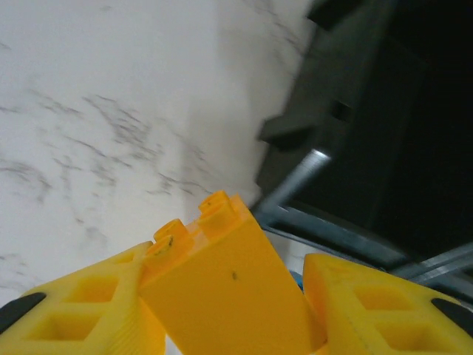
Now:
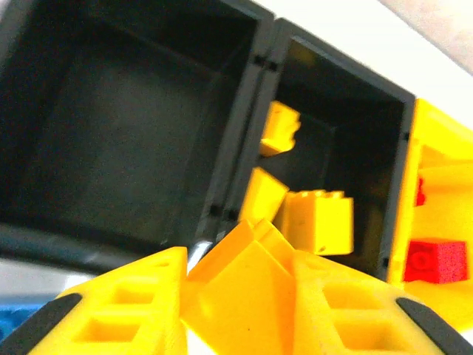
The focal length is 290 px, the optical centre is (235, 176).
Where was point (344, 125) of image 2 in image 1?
out of view
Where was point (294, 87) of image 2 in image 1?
out of view
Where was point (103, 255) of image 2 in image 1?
[365, 237]
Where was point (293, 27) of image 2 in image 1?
out of view
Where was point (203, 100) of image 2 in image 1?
[407, 87]
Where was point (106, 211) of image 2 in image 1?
[323, 191]
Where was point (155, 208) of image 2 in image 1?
[362, 193]
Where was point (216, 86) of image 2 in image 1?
[421, 73]
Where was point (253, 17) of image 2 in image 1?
out of view
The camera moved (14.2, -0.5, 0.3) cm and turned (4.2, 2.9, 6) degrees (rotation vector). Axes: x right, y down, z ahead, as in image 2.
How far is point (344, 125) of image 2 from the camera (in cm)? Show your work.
In image 1: out of view, so can't triangulate
Depth ≈ 26.4 cm
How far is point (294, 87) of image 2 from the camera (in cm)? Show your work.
In image 1: out of view, so can't triangulate
Depth ≈ 22.9 cm
